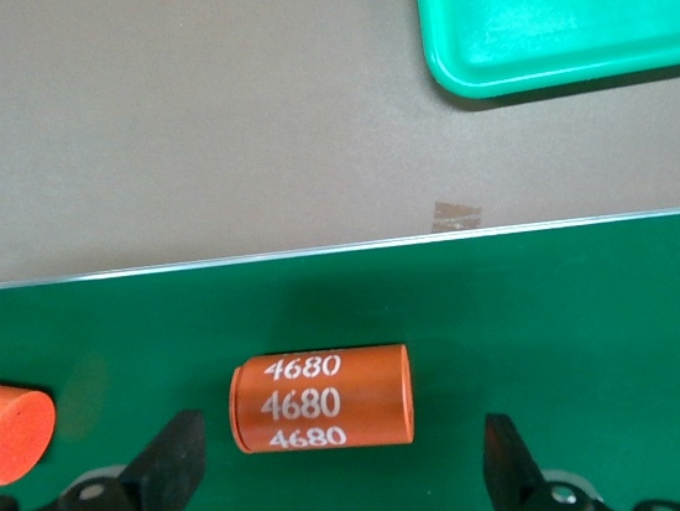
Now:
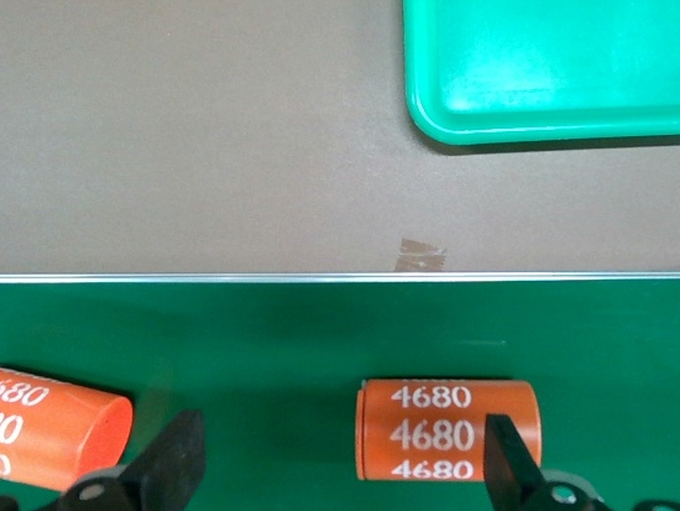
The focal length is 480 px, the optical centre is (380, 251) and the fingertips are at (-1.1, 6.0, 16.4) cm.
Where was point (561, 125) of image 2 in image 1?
[589, 64]
